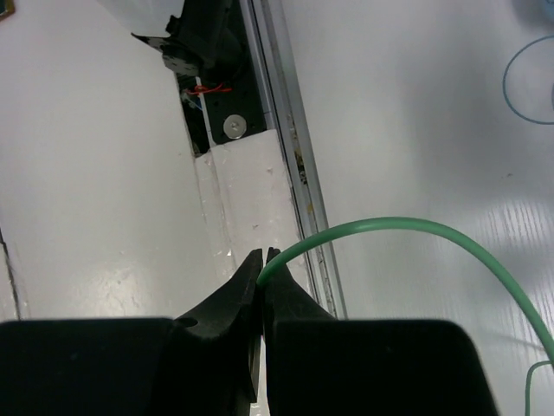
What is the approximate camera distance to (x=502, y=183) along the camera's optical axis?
13.33 inches

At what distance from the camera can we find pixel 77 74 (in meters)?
0.51

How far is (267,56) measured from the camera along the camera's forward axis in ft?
1.35

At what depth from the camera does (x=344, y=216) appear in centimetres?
38.9

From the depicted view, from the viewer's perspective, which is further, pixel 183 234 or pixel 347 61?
pixel 183 234

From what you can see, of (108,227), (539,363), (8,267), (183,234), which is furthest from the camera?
(8,267)

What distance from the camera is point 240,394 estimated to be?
0.218ft

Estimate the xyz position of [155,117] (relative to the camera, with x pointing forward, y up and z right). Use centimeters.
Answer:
(46.5, 12.7, -16.8)

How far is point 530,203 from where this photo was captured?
33.2 cm

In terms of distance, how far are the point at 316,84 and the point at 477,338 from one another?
325 mm

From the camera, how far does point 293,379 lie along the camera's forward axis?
0.03m

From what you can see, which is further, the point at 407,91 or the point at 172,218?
the point at 172,218

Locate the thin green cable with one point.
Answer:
(389, 224)

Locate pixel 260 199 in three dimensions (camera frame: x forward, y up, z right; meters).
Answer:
(0.418, 0.013, -0.023)

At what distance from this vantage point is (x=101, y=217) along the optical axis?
50.1 cm

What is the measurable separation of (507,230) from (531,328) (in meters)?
0.10

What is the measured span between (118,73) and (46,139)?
0.17 meters

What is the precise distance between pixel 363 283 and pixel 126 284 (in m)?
0.33
